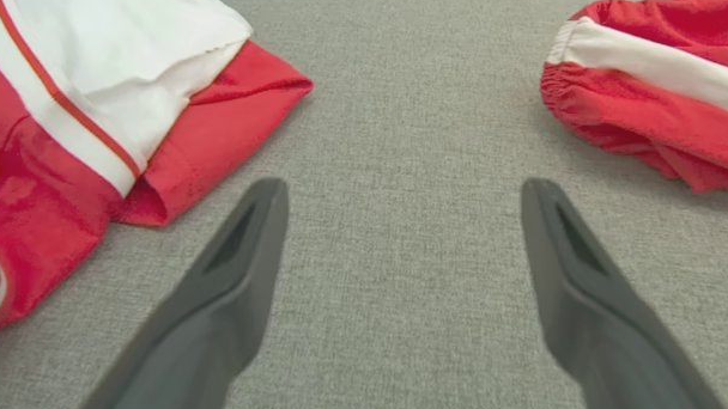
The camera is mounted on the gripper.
Estimate how far from the lens the spot at pixel 132,401 is.
=> 0.068 m or so.
What is the depth value of the spot at pixel 61,47?
=> The camera is 0.231 m from the spot at pixel 61,47.
From this vantage point, how far off is the spot at pixel 80,199?
=> About 0.210 m.
Tell me how far into the scene the spot at pixel 150,117 sits, measured from the camera.
=> Depth: 0.237 m.
